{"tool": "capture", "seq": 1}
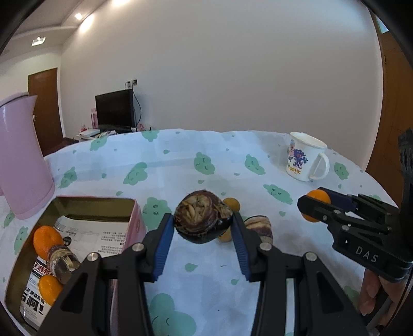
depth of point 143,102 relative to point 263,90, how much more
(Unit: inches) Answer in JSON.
{"result_in": 18.4}
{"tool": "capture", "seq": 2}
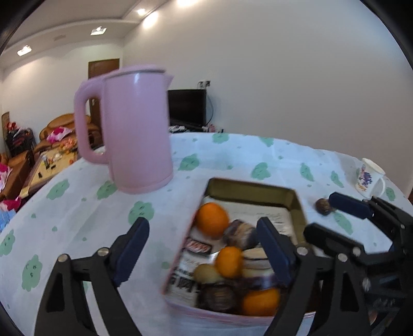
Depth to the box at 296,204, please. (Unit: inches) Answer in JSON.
{"result_in": 8.2}
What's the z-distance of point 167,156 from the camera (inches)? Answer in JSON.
{"result_in": 11.9}
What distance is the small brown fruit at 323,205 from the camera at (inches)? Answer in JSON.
{"result_in": 9.1}
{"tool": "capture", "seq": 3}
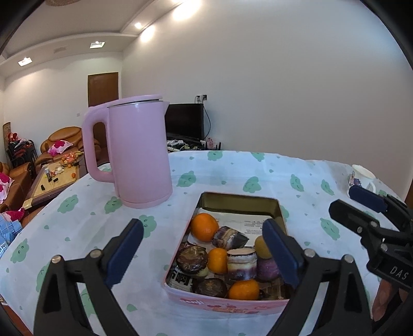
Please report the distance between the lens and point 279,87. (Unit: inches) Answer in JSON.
{"result_in": 44.7}
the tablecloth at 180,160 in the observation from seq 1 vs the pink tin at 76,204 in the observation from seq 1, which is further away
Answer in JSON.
{"result": "tablecloth"}
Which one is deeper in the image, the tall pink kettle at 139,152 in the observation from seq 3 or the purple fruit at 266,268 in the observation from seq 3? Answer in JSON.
{"result": "tall pink kettle"}
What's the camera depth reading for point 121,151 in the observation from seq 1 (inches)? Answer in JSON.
{"result_in": 12.5}
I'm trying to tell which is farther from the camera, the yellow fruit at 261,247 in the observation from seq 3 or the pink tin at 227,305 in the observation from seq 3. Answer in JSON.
{"result": "yellow fruit"}
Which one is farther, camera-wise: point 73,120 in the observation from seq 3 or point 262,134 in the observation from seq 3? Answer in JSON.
{"result": "point 73,120 in the observation from seq 3"}
